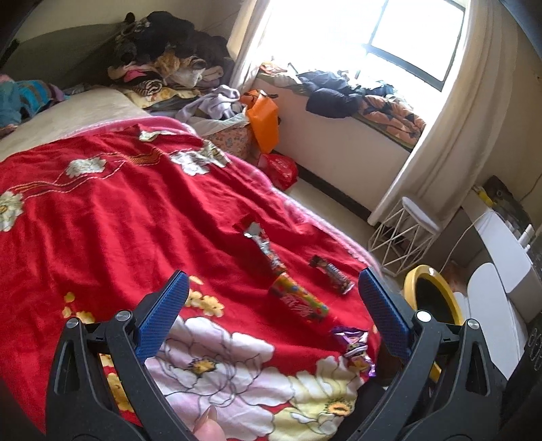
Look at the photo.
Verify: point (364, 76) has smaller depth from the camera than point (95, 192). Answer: No
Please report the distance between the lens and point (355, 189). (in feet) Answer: Somewhere near 5.0 ft.
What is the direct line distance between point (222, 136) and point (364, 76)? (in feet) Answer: It's about 5.2 ft.
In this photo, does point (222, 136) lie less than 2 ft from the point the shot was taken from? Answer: No
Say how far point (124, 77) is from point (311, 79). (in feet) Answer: It comes to 4.8 ft.
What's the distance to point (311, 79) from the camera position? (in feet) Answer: 4.6 ft or so.
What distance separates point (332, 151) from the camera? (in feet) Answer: Point (332, 151) sits about 4.9 ft away.
